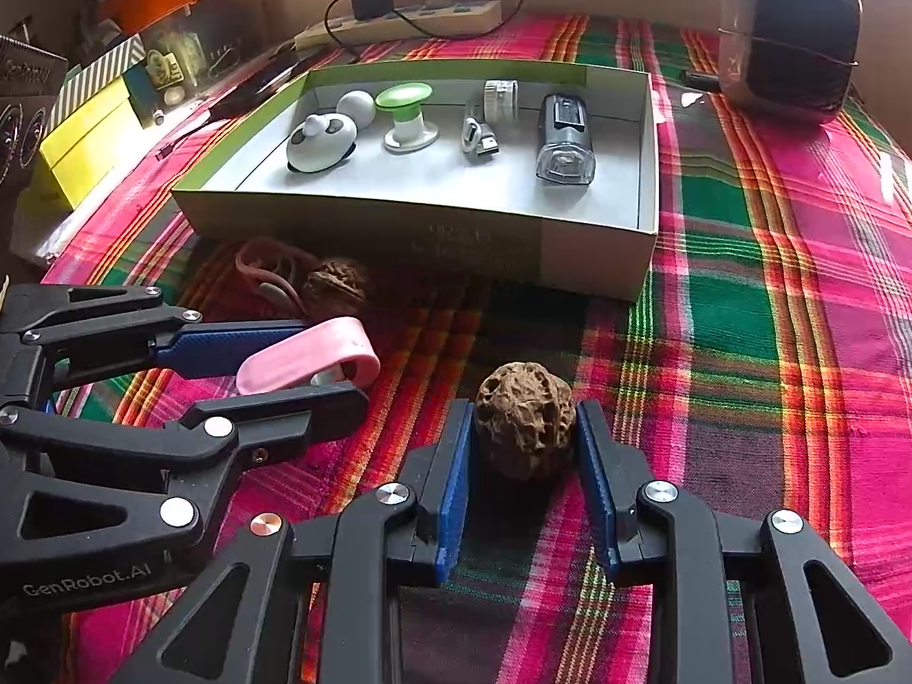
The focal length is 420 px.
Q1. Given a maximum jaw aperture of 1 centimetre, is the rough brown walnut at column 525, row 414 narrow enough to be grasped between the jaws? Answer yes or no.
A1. no

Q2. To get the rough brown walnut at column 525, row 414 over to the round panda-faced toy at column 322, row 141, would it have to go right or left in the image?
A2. left

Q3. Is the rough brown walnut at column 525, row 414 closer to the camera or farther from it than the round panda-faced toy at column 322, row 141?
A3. closer

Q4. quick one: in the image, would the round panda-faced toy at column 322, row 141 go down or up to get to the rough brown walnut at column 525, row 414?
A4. down

